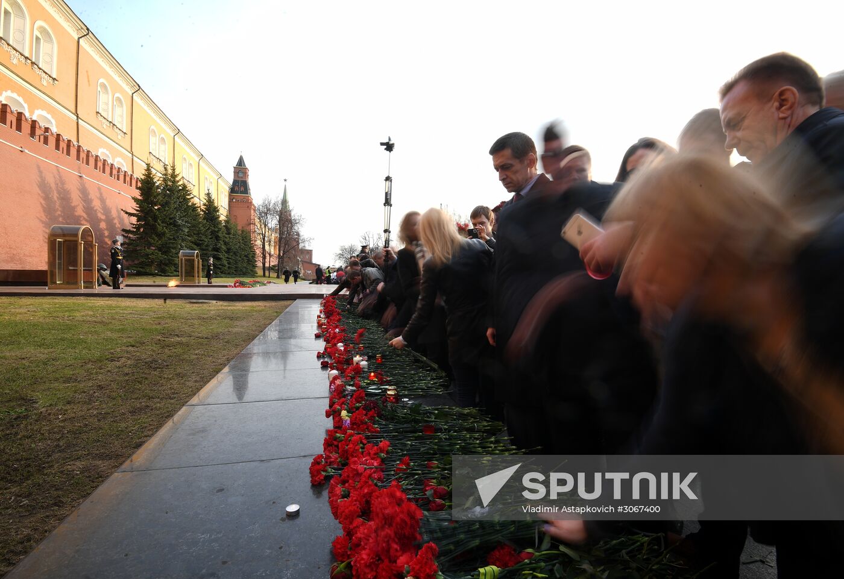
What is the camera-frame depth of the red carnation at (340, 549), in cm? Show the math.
Opposite edges: (340, 534), (340, 562)
Physical size across the line of sight ≈ 9.5 cm
Size in the image = 562 − 534 = 28 px
Focal length ≈ 460 px
Depth = focal length × physical size / size in the image = 460 × 9.5 / 28 = 156.1 cm
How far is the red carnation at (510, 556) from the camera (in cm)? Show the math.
Opposite edges: (486, 560), (533, 553)
Physical size across the line of sight ≈ 15.3 cm
Size in the image = √((533 − 486)² + (560 − 553)²) = 48 px
Depth = focal length × physical size / size in the image = 460 × 15.3 / 48 = 146.6 cm
